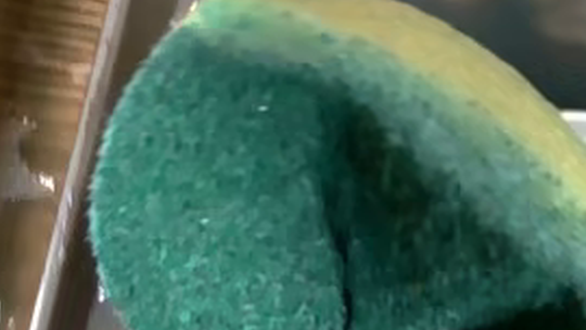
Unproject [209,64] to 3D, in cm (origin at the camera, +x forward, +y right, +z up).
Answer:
(7.8, -0.9, 1.1)

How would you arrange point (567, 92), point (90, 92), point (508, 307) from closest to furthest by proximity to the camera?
point (508, 307), point (90, 92), point (567, 92)

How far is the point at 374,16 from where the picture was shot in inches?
3.38

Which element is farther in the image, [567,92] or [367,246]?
[567,92]

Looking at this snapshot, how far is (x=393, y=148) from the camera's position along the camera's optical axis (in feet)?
0.246

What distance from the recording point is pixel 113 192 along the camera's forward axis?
78 mm

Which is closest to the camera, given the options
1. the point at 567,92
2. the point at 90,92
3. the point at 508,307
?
the point at 508,307

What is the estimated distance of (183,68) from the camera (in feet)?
0.255

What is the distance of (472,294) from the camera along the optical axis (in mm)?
72

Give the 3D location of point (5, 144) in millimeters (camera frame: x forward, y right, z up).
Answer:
(166, -67, 5)

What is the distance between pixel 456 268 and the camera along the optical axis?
0.238 feet

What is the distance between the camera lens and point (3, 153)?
0.548 ft

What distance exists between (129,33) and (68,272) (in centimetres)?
6.2

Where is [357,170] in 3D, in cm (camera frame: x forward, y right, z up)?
(7.6, 0.7, -0.1)

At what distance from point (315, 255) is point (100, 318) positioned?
123 millimetres

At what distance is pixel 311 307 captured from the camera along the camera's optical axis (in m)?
0.074

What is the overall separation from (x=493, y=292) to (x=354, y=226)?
1.6 cm

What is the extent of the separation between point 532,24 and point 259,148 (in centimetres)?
11.7

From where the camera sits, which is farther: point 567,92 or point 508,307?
point 567,92

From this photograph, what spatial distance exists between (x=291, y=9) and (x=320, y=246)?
2.7 centimetres

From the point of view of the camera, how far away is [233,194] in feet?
0.248

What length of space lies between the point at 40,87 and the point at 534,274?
0.416 ft
